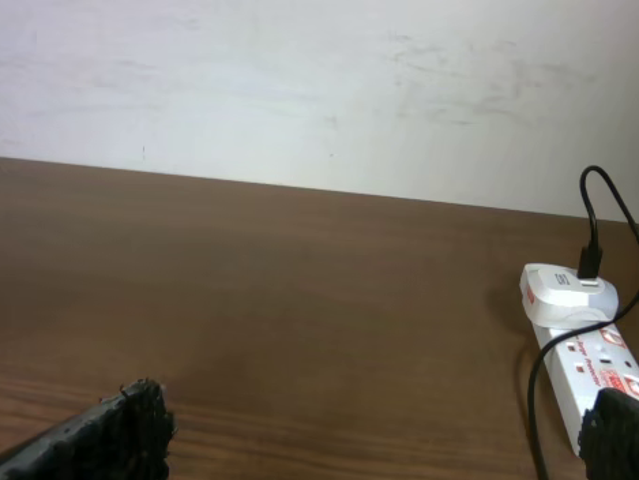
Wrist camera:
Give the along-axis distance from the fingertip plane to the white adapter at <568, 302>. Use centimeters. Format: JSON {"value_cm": 22.5}
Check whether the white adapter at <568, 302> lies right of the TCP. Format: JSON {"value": true}
